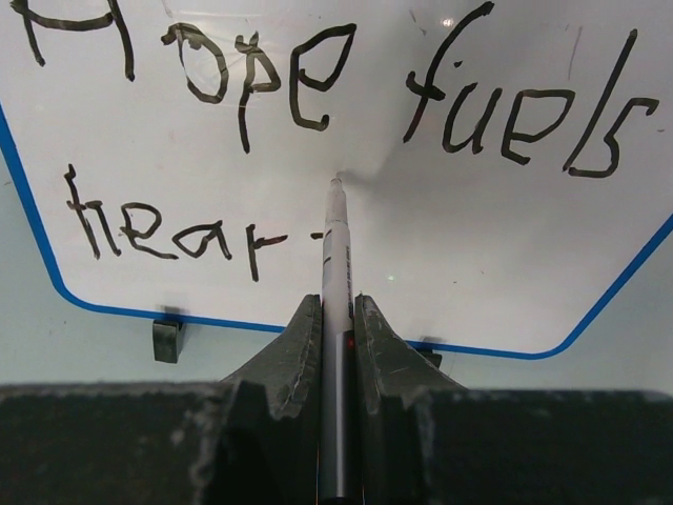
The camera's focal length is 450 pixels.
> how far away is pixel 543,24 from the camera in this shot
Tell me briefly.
0.152 m from the camera.
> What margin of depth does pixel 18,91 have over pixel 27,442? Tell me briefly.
by 0.141 m
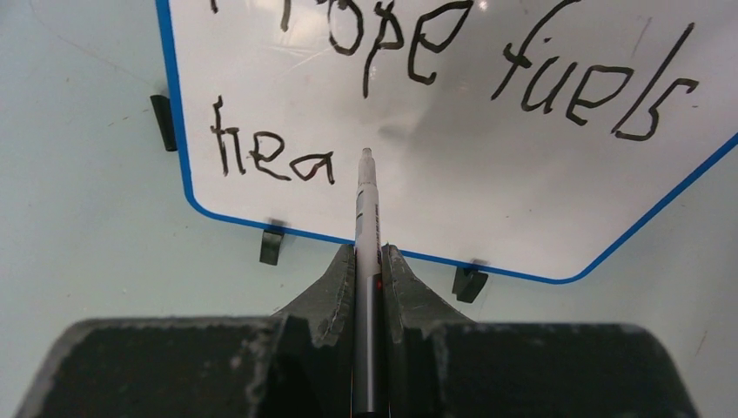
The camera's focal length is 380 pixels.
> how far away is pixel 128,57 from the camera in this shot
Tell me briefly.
0.284 m from the camera.
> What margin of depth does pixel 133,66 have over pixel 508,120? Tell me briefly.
by 0.085 m
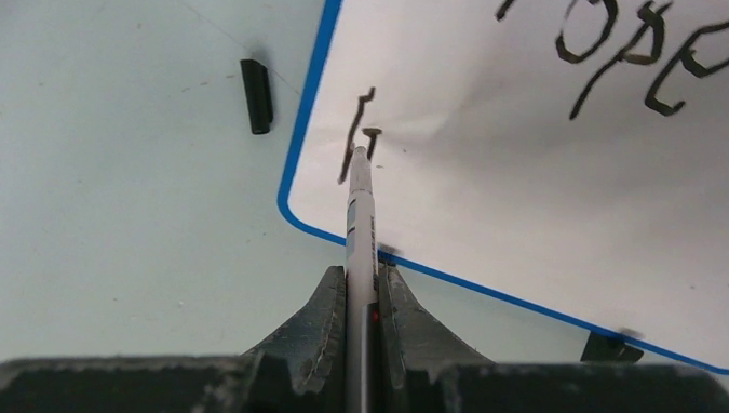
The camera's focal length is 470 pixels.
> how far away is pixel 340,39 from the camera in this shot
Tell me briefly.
0.173 m from the camera.
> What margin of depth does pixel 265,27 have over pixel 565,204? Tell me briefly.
by 0.069 m
